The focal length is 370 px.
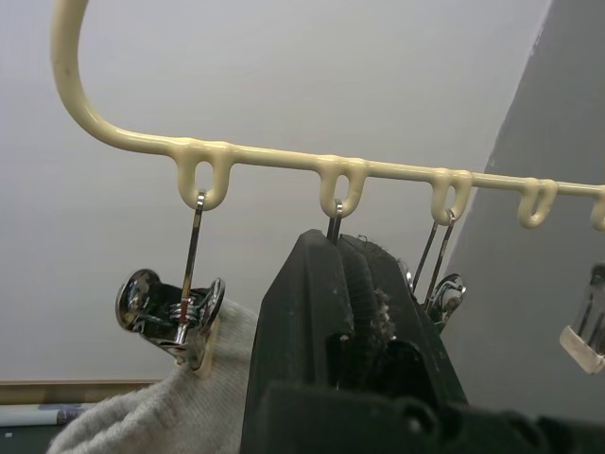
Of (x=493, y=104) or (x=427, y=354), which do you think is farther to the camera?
(x=493, y=104)

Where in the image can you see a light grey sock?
(189, 408)

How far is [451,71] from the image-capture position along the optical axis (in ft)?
2.12

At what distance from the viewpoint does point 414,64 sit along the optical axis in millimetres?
628

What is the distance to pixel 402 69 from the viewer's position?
2.057 ft

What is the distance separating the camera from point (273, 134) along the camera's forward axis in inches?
24.80

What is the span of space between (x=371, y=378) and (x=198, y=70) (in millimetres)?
598

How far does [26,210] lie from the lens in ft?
2.02

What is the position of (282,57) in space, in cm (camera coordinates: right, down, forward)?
(-3.7, -27.2, 58.0)

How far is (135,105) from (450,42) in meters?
0.53

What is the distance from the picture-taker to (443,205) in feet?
0.51

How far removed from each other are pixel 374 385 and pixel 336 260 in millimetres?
26

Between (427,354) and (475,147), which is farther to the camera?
(475,147)

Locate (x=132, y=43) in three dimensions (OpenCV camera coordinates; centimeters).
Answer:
(-25.4, -27.3, 53.5)

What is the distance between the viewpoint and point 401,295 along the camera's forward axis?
2.84 inches

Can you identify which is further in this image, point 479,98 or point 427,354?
point 479,98

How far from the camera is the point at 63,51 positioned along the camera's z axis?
92 millimetres

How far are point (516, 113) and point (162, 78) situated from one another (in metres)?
0.63
